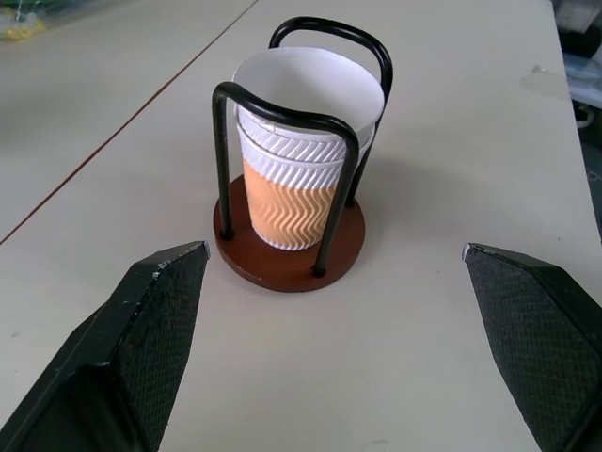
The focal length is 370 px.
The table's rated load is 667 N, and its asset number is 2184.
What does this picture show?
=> A stack of white paper cups with a tan zigzag-patterned sleeve stands in a black wire holder with a round brown base on a pale table, with two black gripper fingers in the foreground.
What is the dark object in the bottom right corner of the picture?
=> A black gripper finger
What's the distance from my viewpoint to the surface at x=21, y=234?
=> about 229 millimeters
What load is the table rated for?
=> 667 N
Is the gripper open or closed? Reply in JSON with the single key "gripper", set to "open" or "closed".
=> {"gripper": "open"}
